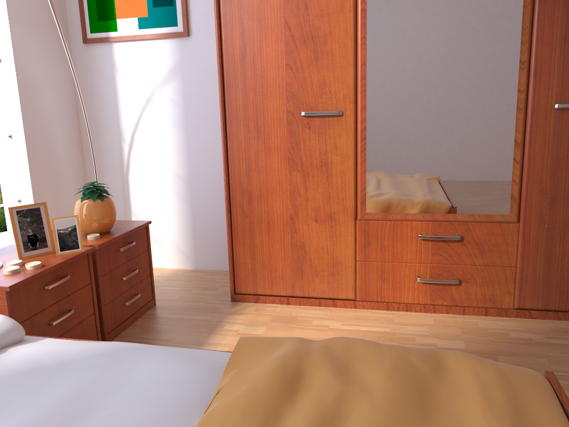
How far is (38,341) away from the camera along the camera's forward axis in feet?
4.54

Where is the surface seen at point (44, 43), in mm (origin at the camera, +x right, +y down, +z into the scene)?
(-1286, -911, 2644)

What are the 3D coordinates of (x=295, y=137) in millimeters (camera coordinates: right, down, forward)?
(49, -342, 2207)

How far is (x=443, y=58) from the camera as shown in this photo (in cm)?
200

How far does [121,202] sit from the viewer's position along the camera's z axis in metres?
2.99

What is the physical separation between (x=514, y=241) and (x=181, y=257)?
183 cm

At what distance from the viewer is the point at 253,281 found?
2.40 m

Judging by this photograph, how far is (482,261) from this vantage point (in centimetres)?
215

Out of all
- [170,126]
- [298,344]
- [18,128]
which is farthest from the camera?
[170,126]

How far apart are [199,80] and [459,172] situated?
4.87 ft

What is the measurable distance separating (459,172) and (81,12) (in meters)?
2.22

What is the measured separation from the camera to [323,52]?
2105 millimetres

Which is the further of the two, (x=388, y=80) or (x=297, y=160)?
(x=297, y=160)

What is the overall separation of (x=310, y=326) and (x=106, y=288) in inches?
34.2

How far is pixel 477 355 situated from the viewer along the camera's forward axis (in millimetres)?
1850

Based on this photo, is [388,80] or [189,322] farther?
[189,322]

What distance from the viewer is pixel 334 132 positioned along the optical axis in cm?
217

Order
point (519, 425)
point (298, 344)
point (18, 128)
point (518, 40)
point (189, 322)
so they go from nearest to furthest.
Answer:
point (519, 425) → point (298, 344) → point (518, 40) → point (189, 322) → point (18, 128)

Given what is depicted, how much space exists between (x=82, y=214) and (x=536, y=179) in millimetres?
1885

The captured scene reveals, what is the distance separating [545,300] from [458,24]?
3.98 ft

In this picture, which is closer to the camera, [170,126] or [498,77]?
[498,77]

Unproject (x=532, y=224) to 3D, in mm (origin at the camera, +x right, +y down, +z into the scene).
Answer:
(1040, 45, 2065)

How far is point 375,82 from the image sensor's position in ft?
6.82
